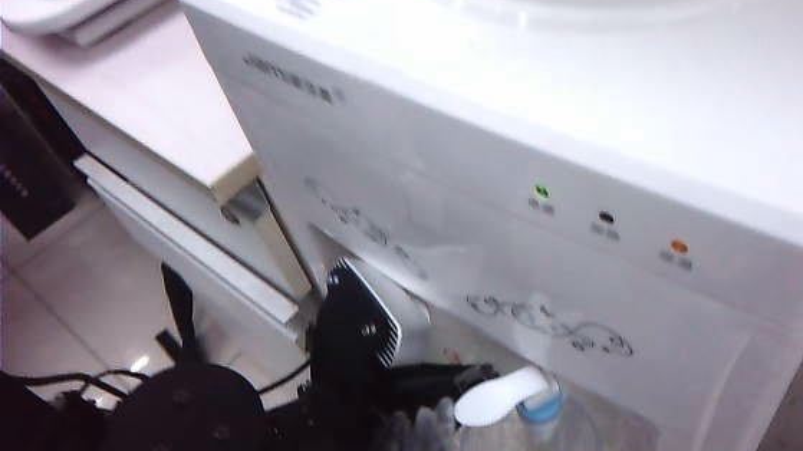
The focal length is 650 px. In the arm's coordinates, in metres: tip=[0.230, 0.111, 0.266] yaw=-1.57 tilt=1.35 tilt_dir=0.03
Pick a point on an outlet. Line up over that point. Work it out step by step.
Outlet: at (542, 405)
Going straight down, the gripper lands: below the image
Error right in the image ≈ 0.011 m
Error up in the image ≈ 0.109 m
Image right, in the arm's axes = (cos(yaw), sin(yaw)) = (cos(-1.57), sin(-1.57)) = (0.001, -1.000)
Image up, in the arm's axes = (-sin(yaw), cos(yaw)) = (1.000, 0.001)
Move = error right · image right + error up · image up = 0.011 · (0.001, -1.000) + 0.109 · (1.000, 0.001) = (0.109, -0.011) m
Goal = tip + move = (0.230, 0.111) + (0.109, -0.011) = (0.339, 0.100) m
Length of the move = √(0.109² + (-0.011)²) = 0.110 m
Already lined up (within 0.02 m)? 0.110 ≥ 0.02, so no
